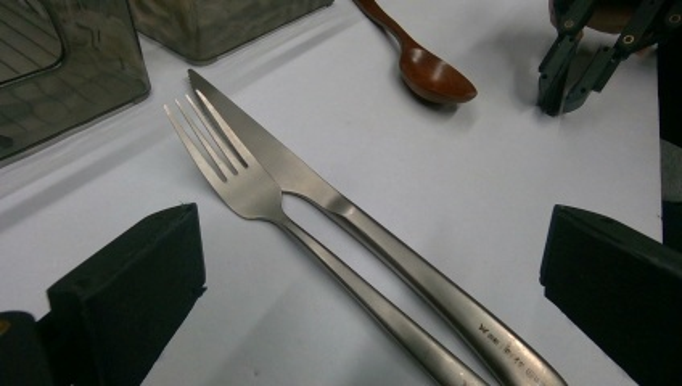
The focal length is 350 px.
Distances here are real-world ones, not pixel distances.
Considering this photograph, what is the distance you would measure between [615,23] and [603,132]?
0.256 feet

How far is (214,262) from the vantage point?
135 mm

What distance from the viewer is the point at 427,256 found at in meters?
0.152

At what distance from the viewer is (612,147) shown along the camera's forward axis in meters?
0.228

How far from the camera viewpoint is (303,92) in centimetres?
21.1

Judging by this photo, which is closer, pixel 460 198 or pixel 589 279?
pixel 589 279

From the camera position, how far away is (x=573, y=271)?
2.79 inches

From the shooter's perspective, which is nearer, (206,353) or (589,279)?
(589,279)

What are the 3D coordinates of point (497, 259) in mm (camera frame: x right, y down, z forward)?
(71, 30, 157)

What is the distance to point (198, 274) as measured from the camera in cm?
8.4

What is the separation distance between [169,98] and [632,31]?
274 millimetres

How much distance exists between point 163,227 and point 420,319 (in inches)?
3.93

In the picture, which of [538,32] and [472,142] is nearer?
[472,142]

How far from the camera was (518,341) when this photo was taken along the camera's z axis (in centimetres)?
12.7

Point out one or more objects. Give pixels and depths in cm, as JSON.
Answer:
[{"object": "steel fork", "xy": [242, 182], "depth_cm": 15.8}]

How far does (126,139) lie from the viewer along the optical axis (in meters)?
0.167

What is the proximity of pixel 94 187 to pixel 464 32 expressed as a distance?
0.959 ft

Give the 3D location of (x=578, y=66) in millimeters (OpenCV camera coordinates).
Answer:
(166, -89, 243)
